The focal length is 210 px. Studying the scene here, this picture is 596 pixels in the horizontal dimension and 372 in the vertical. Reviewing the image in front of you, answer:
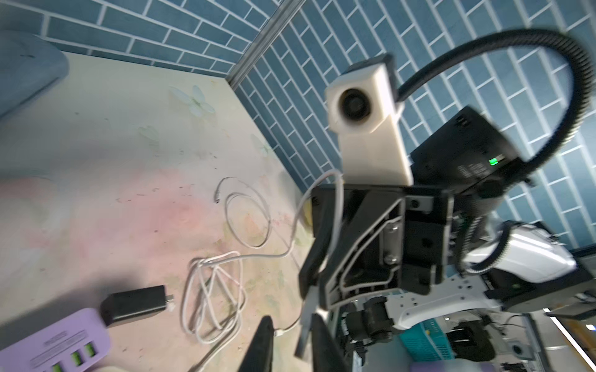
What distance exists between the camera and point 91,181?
0.924 feet

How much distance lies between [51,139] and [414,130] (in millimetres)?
771

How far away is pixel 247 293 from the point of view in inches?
15.23

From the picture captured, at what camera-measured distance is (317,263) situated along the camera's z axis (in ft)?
0.466

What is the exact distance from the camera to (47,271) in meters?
0.217

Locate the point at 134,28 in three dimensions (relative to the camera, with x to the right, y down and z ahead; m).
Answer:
(-0.288, -0.295, 0.385)

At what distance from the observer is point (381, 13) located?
54.7 cm

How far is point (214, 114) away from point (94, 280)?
0.436 metres

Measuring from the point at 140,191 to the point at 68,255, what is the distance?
0.115 metres

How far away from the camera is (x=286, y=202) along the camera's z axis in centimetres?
63.6

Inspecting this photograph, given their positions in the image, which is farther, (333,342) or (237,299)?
(237,299)

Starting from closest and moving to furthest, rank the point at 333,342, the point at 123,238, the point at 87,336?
the point at 333,342
the point at 87,336
the point at 123,238

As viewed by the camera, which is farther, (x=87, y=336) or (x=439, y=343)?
(x=439, y=343)

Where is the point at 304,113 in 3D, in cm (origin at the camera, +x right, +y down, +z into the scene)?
(4.5, -26.7, 69.8)

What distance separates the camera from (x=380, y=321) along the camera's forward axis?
51.5cm

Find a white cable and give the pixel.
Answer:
(339,200)

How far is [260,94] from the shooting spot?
2.362 ft

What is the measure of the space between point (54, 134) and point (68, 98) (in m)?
0.070
